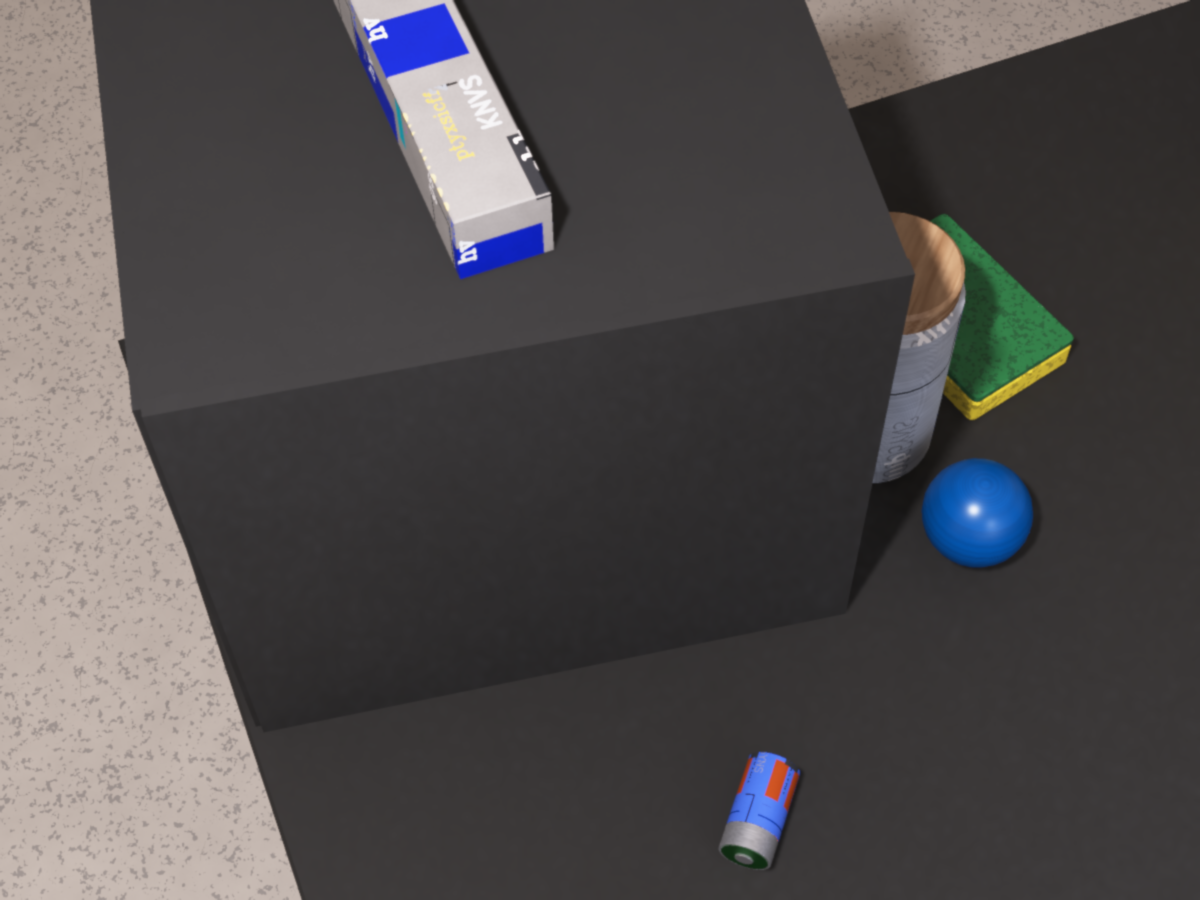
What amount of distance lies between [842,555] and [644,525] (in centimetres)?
12.0

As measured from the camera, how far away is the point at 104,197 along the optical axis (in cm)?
193.2

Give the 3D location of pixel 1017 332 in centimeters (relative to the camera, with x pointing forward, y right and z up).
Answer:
(104.9, 23.2, 6.5)

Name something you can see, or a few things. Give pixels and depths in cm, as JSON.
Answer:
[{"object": "battery", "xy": [759, 811], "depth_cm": 89.5}]

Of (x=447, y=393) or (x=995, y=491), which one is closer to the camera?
(x=447, y=393)

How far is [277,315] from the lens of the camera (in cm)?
73.7

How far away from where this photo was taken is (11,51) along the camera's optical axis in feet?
6.714

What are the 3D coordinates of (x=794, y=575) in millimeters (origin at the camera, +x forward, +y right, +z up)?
(934, 96, -62)

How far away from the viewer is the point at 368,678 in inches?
36.44

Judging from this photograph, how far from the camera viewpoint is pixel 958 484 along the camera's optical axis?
96.1cm

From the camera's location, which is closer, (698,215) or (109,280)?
(698,215)

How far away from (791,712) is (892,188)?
1.162ft

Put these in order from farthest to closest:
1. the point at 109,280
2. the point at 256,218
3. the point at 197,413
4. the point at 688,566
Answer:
the point at 109,280
the point at 688,566
the point at 256,218
the point at 197,413

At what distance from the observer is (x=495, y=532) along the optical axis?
2.746 feet

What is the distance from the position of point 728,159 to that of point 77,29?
57.82 inches

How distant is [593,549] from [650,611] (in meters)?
0.077

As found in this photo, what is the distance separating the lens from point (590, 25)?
821 millimetres

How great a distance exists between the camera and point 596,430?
2.581ft
